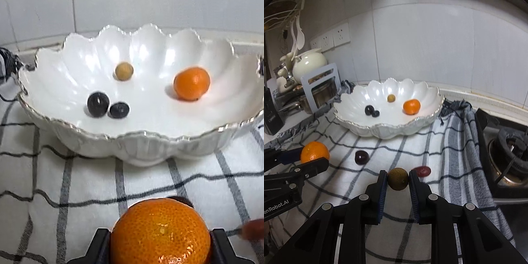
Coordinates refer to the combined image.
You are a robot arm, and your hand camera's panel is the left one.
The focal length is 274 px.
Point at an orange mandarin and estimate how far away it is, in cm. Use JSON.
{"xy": [161, 248], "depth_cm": 10.0}
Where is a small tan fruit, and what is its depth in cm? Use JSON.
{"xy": [123, 71], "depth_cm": 36.6}
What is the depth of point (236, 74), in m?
0.34
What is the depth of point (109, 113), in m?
0.31
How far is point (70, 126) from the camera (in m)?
0.19
